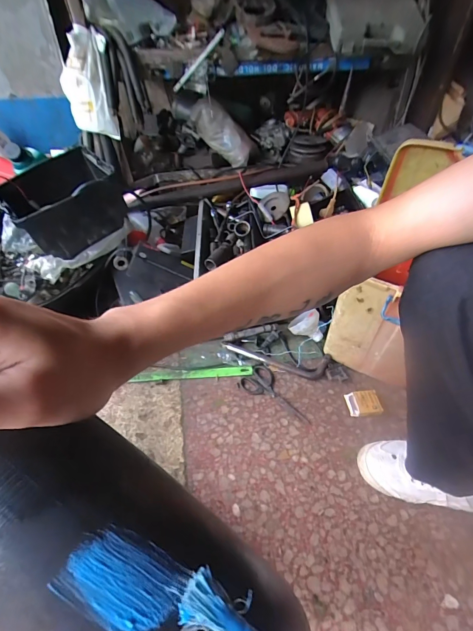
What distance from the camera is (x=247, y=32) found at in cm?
89.9

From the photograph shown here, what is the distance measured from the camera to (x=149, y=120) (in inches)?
44.98

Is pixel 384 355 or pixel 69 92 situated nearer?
pixel 384 355

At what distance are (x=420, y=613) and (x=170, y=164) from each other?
1185 millimetres

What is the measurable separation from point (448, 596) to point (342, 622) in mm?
150

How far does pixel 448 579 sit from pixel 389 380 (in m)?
0.316

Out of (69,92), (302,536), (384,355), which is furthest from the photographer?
(69,92)

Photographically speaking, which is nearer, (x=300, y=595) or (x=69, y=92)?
(x=300, y=595)

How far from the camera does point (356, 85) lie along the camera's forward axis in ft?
3.672

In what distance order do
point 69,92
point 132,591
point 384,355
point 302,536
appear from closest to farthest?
point 132,591
point 302,536
point 384,355
point 69,92

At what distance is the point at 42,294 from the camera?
69.2cm

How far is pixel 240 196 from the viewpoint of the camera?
1.085m

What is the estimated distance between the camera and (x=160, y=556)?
14.1 centimetres

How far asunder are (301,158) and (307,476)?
0.979 meters

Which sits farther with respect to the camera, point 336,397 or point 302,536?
point 336,397

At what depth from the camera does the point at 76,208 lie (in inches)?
27.79

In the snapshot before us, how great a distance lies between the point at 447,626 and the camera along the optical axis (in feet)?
1.405

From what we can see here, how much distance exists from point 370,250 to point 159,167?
3.177 ft

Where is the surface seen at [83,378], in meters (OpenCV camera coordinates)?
(-0.071, 0.030, 0.156)

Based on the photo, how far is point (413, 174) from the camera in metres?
0.590

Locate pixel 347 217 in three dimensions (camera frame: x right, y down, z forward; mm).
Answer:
(98, -87, 295)

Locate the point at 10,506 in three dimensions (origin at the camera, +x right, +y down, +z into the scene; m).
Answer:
(-0.085, 0.072, 0.125)

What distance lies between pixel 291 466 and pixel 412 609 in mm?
228
